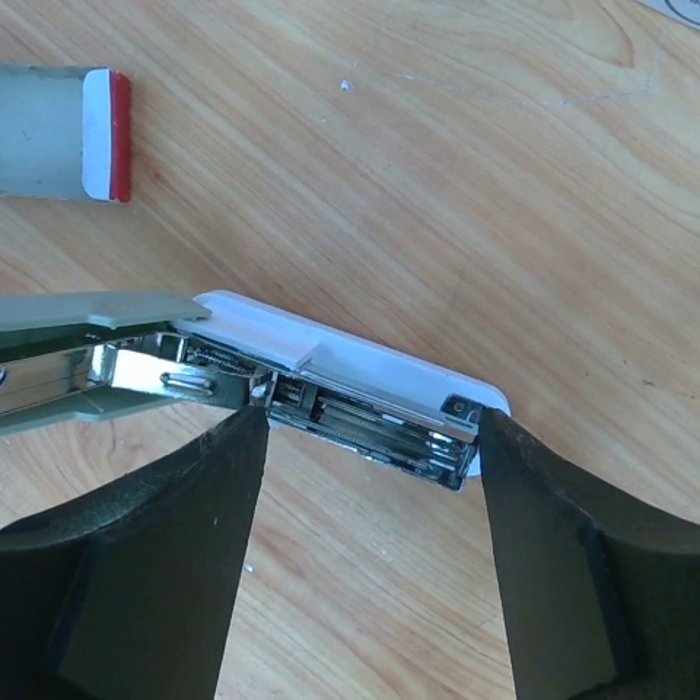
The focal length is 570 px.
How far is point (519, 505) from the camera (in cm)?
10.2
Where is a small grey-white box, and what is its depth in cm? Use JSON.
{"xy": [21, 131], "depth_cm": 18.0}
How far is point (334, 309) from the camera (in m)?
0.18
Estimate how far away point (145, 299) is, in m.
0.14
